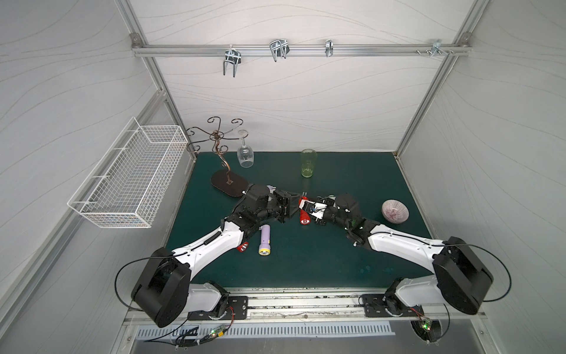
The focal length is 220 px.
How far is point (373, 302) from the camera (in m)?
0.76
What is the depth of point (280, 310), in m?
0.75
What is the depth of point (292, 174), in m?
1.15
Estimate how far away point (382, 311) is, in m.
0.74
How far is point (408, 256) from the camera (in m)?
0.53
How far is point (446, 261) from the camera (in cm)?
44.1
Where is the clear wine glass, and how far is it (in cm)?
(246, 155), 91.4 cm
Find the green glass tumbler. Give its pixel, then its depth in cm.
(309, 156), 106.9 cm
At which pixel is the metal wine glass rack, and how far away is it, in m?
(231, 183), 1.086 m
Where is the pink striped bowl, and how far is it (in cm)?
(395, 211), 98.4 cm
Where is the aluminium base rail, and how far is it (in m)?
(269, 306), 0.762 m
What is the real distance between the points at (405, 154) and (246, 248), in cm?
100.0
